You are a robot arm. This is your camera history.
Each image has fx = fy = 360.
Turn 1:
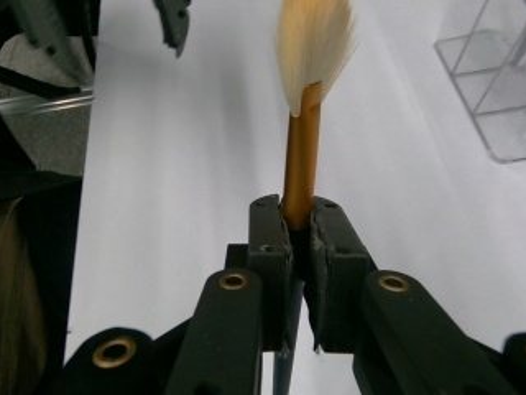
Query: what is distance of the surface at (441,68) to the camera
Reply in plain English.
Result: The surface at (441,68) sits about 0.295 m away.
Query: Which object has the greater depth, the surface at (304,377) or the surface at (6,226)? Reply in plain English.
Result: The surface at (6,226) is more distant.
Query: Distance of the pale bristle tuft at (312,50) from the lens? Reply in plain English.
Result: Close to 0.080 m.
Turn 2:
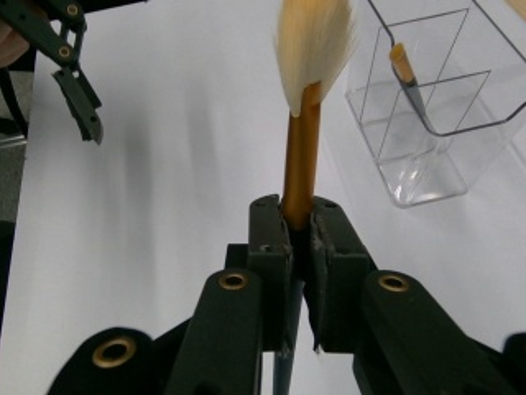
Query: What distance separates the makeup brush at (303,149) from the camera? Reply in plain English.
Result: The depth is 0.090 m.
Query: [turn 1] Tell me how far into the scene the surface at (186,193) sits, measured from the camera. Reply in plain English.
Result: Around 0.264 m.
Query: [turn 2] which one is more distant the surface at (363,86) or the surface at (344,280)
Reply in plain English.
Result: It would be the surface at (363,86).
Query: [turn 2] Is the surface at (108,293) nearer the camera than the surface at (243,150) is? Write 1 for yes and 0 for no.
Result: 1
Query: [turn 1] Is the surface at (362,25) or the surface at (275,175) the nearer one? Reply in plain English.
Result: The surface at (275,175) is nearer the lens.
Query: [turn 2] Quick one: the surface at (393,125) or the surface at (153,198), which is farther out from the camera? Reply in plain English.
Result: The surface at (153,198) is the more distant one.
